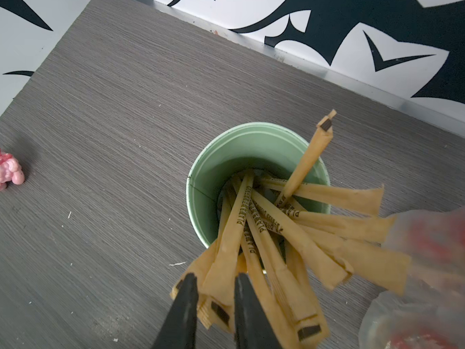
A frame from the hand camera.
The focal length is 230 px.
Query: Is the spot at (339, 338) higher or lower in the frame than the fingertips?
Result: Lower.
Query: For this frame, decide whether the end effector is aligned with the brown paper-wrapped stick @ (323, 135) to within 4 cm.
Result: No.
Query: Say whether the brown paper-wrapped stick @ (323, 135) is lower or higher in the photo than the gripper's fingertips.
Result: Higher.
